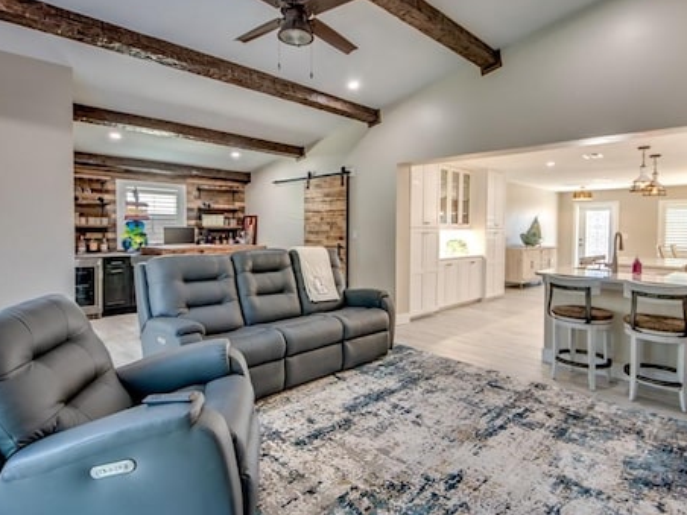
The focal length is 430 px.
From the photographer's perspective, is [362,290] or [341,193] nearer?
[362,290]

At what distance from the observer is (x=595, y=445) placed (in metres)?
2.45

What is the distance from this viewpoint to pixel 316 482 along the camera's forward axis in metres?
2.16

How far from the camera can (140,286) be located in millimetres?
3392

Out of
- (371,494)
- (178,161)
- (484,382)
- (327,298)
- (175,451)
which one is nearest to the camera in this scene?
(175,451)

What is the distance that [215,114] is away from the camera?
5.90m

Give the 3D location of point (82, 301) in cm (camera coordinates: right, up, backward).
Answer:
(-377, -64, -634)

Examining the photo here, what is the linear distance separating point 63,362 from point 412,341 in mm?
3716

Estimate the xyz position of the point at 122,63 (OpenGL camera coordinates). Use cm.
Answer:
(-224, 198, -442)

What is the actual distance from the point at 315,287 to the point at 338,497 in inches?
89.8

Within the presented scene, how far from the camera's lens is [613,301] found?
12.4ft

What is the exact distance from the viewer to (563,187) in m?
10.4

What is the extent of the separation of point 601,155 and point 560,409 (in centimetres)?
481

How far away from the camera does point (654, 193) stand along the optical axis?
6.15m

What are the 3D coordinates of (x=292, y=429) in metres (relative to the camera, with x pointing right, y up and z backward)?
(-0.32, -1.10, -2.73)

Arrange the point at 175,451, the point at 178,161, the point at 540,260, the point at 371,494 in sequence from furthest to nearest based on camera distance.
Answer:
the point at 540,260 → the point at 178,161 → the point at 371,494 → the point at 175,451

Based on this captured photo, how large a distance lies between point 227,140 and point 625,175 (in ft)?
24.8

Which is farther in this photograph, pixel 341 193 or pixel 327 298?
pixel 341 193

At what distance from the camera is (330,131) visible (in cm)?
680

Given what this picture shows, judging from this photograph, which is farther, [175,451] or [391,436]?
[391,436]

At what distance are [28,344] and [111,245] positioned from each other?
6266mm

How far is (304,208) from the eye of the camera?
294 inches

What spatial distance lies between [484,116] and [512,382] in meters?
2.94
